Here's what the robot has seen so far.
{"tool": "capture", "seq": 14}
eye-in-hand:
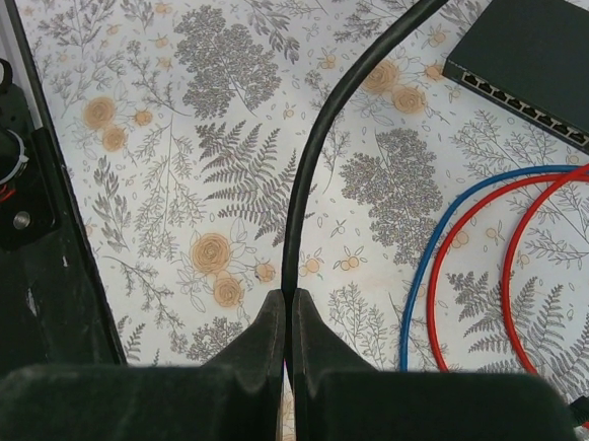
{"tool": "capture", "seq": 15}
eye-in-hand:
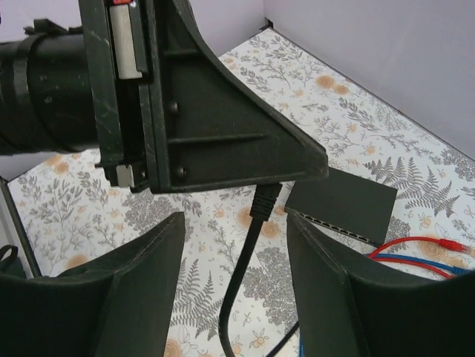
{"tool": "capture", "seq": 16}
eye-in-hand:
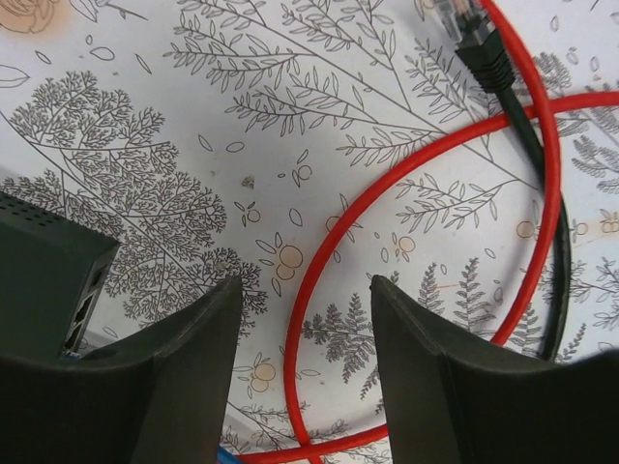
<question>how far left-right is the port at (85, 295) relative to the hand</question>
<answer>8.6 cm left</answer>
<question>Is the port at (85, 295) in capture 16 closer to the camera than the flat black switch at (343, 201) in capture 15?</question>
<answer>yes</answer>
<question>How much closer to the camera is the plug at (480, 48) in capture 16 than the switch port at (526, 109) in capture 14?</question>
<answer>21.3 cm</answer>
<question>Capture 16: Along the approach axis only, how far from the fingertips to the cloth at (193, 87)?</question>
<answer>5.9 cm</answer>
